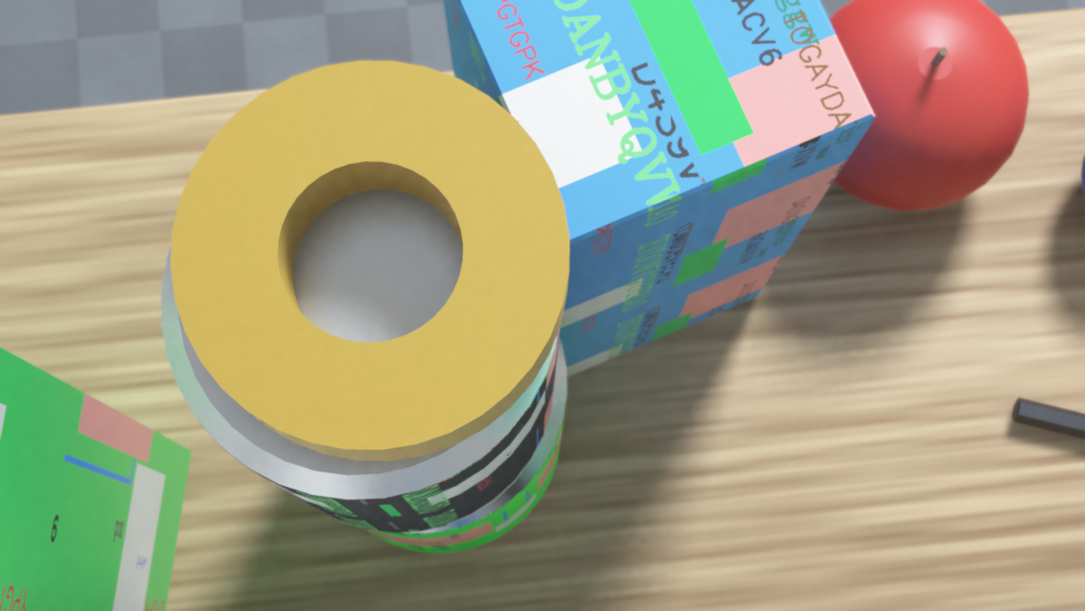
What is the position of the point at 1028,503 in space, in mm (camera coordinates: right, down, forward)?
(149, 61, 528)

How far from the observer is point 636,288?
1.414ft

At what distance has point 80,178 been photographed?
54.6 centimetres

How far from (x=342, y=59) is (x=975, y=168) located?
0.744 m

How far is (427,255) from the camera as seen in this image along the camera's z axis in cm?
31.6

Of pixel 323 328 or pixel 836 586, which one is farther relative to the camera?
pixel 836 586

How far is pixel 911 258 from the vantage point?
0.542 m

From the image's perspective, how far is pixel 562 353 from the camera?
1.405ft

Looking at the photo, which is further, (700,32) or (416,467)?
(700,32)

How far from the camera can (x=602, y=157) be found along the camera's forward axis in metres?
0.350

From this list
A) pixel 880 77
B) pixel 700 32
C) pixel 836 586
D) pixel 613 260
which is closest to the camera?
pixel 700 32

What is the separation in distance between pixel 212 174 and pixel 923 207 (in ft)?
0.902

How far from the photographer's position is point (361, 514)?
0.352 m

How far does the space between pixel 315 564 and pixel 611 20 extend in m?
0.233

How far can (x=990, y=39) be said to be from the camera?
1.623 ft

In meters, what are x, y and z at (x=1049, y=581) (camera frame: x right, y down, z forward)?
(0.154, 0.084, 0.523)

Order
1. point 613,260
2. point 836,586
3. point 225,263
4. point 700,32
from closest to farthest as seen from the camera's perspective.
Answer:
point 225,263 < point 700,32 < point 613,260 < point 836,586

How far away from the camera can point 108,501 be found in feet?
1.433

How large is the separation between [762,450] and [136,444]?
7.50 inches

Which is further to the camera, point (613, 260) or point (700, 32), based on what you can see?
point (613, 260)

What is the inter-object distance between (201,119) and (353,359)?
276mm

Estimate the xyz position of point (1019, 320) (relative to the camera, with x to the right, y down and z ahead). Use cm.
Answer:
(14.9, 0.5, 53.9)

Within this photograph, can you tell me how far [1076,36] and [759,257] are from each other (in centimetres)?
16.3
